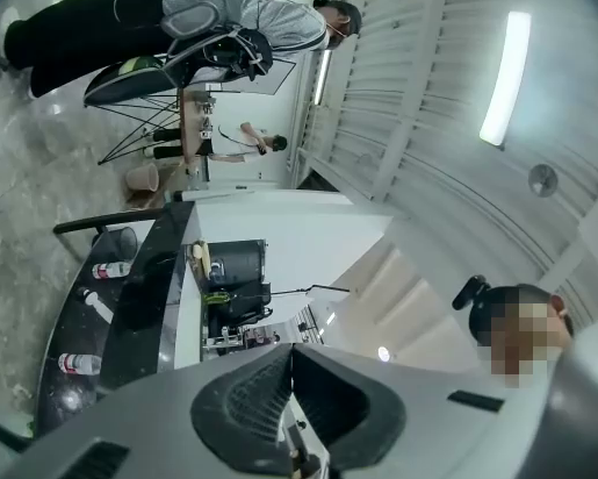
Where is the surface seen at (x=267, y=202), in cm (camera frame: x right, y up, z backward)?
(-27.6, 32.9, -152.9)

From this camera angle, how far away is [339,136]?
10.237 feet

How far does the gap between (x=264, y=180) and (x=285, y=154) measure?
0.999 metres

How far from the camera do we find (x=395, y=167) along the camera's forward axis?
1991mm

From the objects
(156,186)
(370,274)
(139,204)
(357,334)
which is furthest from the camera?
(370,274)

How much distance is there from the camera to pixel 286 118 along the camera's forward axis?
159.73 inches

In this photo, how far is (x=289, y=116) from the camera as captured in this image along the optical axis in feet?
13.326

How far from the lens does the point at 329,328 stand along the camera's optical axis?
5.489 meters

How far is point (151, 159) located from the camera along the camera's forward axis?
1691 millimetres

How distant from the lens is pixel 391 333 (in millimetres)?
5300

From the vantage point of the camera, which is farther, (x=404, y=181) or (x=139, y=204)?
(x=404, y=181)

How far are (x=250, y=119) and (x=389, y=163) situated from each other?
3589mm

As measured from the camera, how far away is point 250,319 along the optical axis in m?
2.061

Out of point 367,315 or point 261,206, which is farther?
point 367,315

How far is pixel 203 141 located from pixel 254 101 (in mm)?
2984

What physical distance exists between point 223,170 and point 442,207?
196.03 inches

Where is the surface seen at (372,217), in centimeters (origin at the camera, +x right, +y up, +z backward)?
(75.5, 22.9, -174.5)

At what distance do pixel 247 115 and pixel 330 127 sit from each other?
2091 mm

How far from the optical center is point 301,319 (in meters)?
5.731

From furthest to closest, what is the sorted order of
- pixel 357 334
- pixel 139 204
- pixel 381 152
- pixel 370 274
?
pixel 370 274, pixel 357 334, pixel 381 152, pixel 139 204

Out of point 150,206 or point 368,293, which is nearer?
point 150,206

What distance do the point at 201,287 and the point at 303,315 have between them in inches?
224.03

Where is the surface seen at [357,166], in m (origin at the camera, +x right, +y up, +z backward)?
(0.955, 1.203, -2.739)
